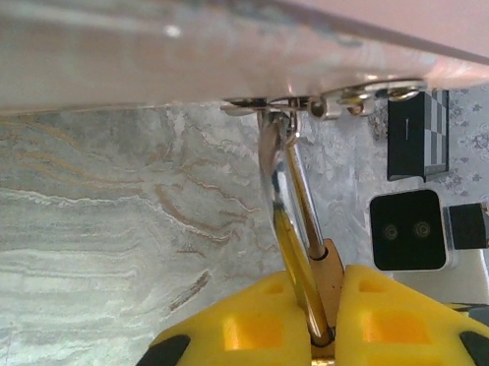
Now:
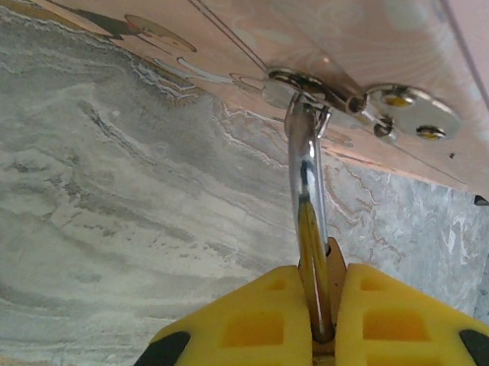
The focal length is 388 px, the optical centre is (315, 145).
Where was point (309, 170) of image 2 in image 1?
moved
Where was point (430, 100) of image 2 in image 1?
moved
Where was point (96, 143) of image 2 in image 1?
out of view
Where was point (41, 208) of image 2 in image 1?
out of view
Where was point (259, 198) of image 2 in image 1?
[44, 250]
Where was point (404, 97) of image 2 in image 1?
moved
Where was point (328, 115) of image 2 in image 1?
moved
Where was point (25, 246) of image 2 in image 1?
out of view
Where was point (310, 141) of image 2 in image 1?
moved
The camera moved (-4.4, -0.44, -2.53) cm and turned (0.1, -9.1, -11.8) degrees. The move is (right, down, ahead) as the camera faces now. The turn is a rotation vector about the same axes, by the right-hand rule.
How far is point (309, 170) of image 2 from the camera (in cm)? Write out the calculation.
Same point in image 1: it moved, so can't triangulate
Depth ~ 7.1 cm
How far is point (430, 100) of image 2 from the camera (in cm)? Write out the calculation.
Same point in image 1: it moved, so can't triangulate
Depth ~ 6.0 cm
